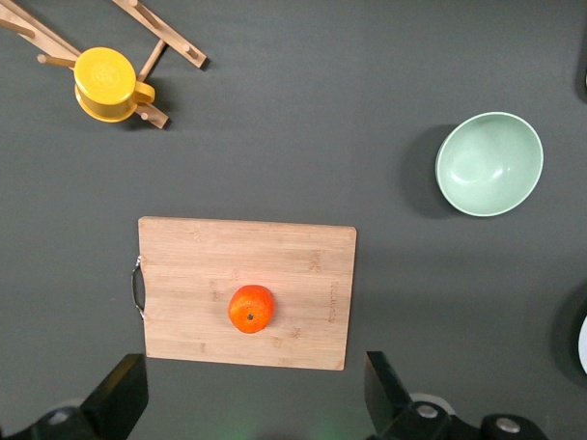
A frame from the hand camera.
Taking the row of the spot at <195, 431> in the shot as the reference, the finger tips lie above it.
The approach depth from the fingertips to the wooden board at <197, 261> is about 41 cm.
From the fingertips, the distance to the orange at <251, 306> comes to 37 cm.
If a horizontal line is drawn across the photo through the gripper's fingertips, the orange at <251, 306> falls above it.
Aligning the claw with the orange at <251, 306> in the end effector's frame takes 3 cm left and 7 cm down.
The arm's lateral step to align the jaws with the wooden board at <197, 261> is 12 cm left.
